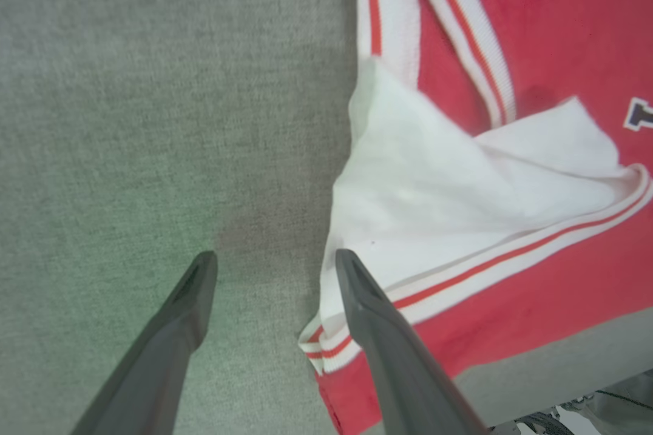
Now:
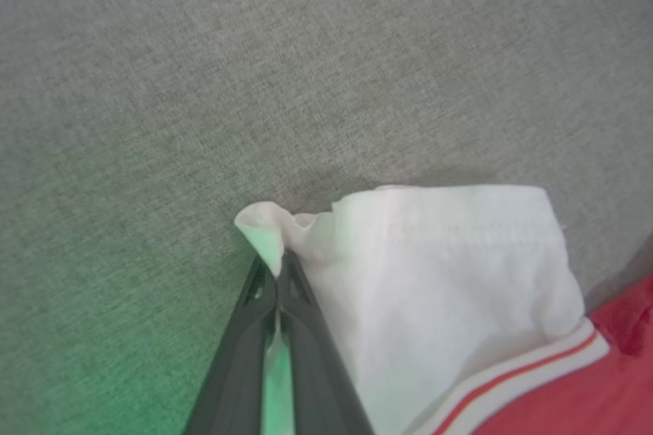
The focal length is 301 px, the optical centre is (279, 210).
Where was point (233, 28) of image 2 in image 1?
out of view
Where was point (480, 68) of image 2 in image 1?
out of view
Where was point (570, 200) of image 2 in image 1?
out of view
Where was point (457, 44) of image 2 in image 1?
out of view
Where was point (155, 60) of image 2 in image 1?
out of view
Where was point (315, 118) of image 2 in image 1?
out of view
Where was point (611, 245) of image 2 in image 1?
out of view
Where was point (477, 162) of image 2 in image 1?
out of view
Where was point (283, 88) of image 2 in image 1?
out of view
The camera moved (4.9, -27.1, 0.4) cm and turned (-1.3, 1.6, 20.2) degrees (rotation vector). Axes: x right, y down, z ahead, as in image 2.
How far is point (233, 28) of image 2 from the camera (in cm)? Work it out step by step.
Match in image 1: out of view, so can't triangulate
Estimated depth ≈ 10.4 cm
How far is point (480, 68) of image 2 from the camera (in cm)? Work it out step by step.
Match in image 1: out of view, so can't triangulate
Estimated depth ≈ 12.0 cm
